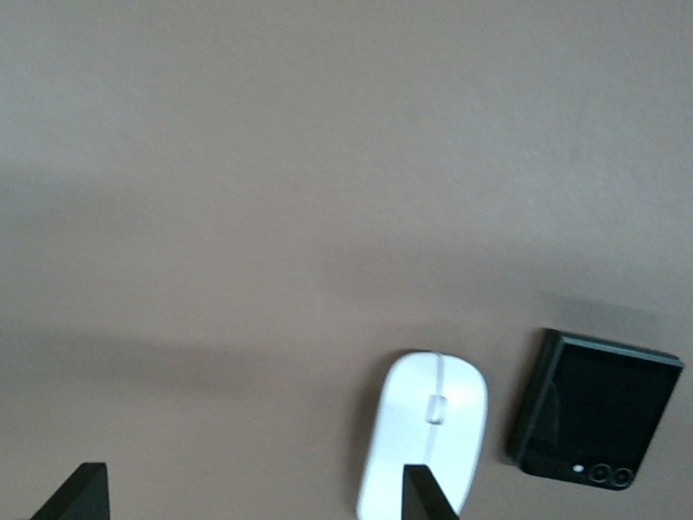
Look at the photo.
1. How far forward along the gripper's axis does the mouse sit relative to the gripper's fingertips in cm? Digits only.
10.1
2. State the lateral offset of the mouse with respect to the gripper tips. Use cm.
right: 8.4
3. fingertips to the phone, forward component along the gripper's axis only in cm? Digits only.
11.3
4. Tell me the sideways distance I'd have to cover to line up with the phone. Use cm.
right: 18.3
